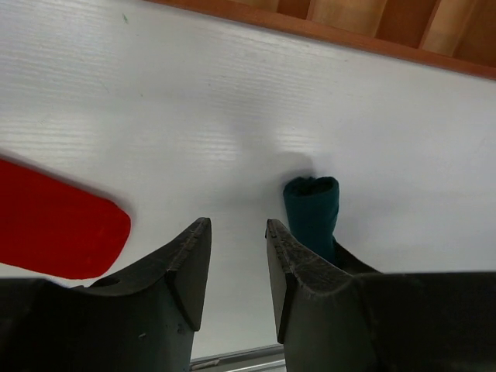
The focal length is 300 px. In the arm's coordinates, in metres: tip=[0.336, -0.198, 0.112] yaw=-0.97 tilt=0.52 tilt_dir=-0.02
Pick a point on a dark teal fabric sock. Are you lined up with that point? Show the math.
Dark teal fabric sock: at (311, 198)
Going straight down, the gripper lands at: (201, 155)
Error right in the image: about 0.079 m
Error up in the image: about -0.035 m
Image right, in the arm's axes = (cos(yaw), sin(yaw)) = (cos(-0.97), sin(-0.97)) = (0.565, -0.825)
Image up, in the arm's axes = (-sin(yaw), cos(yaw)) = (0.825, 0.565)
Move = error right * image right + error up * image up = 0.079 * (0.565, -0.825) + (-0.035) * (0.825, 0.565) = (0.016, -0.085) m
New position = tip + move = (0.336, -0.198) + (0.016, -0.085) = (0.352, -0.283) m
Distance to move = sqrt(0.016^2 + (-0.085)^2) = 0.086 m
Lined up (within 0.02 m)? 0.086 >= 0.02, so no
